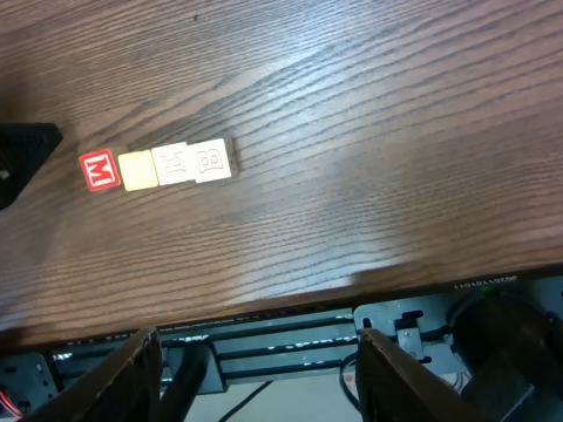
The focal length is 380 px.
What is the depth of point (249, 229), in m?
0.333
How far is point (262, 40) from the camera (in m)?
0.296
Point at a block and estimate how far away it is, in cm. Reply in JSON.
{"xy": [136, 162], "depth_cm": 30.7}
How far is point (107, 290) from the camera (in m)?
0.376
